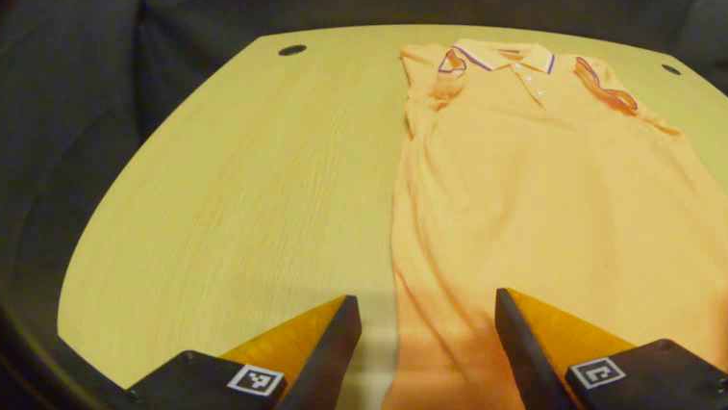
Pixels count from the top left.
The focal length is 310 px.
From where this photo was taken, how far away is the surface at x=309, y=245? 0.23 m
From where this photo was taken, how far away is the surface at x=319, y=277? 0.21 m
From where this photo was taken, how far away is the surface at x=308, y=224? 0.25 m
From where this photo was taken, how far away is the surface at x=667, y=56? 0.44 m
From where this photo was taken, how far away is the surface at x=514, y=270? 0.19 m
